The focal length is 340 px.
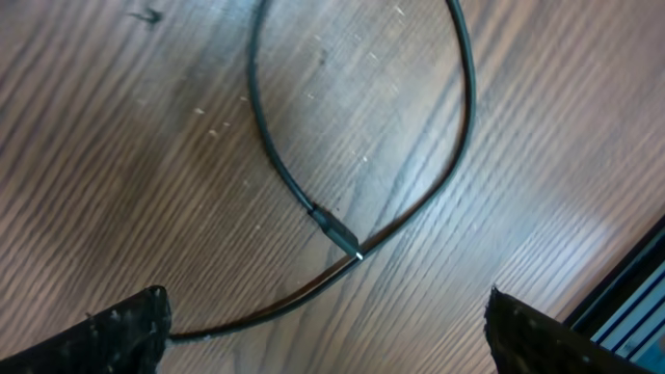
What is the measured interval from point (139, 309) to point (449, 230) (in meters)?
0.164

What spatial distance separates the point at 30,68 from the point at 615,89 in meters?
0.280

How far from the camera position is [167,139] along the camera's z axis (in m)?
0.147

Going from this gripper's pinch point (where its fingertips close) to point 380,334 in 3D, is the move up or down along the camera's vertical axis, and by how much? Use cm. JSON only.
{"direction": "down", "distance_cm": 5.9}

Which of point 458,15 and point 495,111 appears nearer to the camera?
point 458,15

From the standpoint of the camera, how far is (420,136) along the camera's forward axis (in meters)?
0.172

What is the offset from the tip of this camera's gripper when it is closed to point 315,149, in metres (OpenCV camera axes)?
(-0.008, -0.052, 0.067)

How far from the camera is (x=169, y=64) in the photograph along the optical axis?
137mm

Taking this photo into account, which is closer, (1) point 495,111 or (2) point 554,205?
(1) point 495,111

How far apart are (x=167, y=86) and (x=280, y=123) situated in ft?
0.159

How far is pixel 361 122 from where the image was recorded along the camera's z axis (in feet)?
0.534

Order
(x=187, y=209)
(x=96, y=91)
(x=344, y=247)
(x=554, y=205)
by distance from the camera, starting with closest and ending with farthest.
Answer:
(x=96, y=91) → (x=187, y=209) → (x=344, y=247) → (x=554, y=205)

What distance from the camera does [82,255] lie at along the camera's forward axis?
156 millimetres

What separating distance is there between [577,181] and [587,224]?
0.037 meters

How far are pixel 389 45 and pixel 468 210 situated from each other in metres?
0.103

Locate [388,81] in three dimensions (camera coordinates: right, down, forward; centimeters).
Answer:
(2.5, -5.0, 15.9)

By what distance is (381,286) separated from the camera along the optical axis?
0.200 metres

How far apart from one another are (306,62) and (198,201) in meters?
0.081

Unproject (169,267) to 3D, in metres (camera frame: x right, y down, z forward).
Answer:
(-0.082, 0.040, 0.168)

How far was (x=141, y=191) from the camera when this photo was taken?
0.499 ft

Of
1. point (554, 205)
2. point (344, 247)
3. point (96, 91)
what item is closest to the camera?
point (96, 91)

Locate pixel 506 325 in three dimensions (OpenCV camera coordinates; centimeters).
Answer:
(4.4, 3.5, 8.5)

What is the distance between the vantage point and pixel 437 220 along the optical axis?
0.635 ft

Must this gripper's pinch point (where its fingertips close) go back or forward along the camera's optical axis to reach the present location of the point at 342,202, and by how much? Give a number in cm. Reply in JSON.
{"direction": "forward", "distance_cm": 8.0}

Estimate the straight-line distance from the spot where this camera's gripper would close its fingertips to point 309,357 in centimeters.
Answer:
13.4

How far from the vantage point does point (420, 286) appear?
20.7 cm

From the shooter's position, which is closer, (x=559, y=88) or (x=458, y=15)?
(x=458, y=15)
